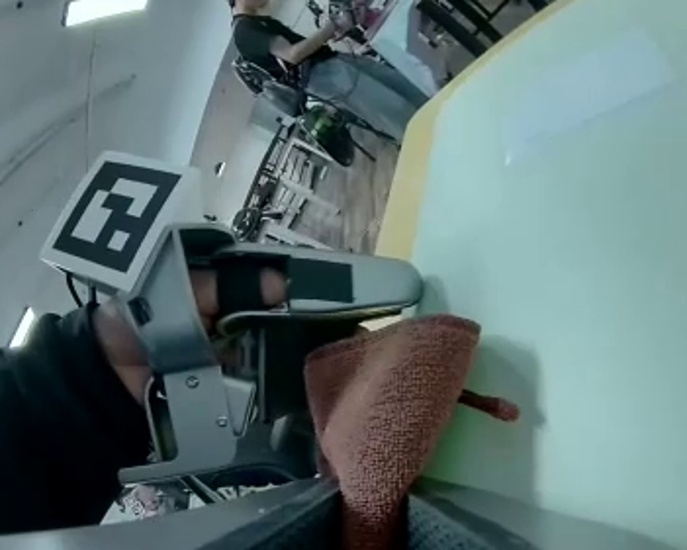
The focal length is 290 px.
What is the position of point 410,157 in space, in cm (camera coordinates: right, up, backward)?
(9.5, 17.5, -42.6)

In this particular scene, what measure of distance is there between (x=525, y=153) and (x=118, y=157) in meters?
0.207

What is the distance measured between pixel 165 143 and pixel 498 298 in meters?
5.693

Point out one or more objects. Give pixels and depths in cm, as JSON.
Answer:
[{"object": "cloth", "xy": [386, 419], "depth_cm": 8.8}]

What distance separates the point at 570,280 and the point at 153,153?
5830 mm

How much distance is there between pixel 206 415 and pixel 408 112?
6.020ft

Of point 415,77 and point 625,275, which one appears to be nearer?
point 625,275

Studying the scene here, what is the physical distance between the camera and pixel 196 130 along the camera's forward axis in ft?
14.637

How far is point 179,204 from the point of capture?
0.408 ft

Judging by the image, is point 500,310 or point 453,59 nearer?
point 500,310

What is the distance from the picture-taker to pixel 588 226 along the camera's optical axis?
9.2 cm

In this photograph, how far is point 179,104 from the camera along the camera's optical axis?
13.503 feet

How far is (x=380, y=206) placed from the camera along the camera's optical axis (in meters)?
2.430

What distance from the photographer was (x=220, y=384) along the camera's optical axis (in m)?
0.118

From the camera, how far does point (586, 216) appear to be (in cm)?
9.4

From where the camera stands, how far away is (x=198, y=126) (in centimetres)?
442.3

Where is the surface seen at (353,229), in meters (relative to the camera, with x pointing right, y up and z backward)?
(0.088, 0.420, -2.769)

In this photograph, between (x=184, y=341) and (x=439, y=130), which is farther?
(x=439, y=130)
